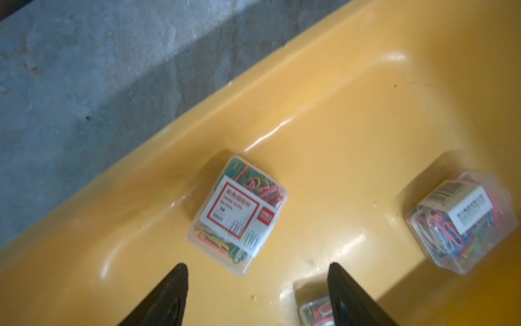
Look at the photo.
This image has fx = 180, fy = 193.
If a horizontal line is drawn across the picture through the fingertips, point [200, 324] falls below it.
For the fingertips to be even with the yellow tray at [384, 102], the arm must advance 10.6 cm.
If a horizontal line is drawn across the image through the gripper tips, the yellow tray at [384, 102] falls above it.
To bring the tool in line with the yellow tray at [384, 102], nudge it right.
